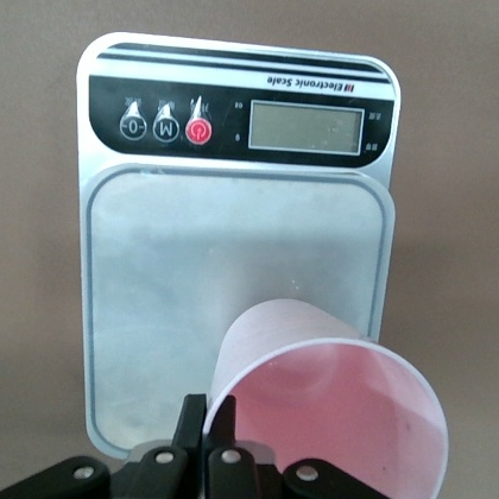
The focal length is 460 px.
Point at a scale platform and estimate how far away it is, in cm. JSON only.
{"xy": [235, 162], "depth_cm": 21.3}
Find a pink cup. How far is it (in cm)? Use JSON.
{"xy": [324, 393], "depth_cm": 22.3}
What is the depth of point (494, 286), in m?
0.27
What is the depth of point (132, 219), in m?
0.20
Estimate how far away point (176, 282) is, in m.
0.21
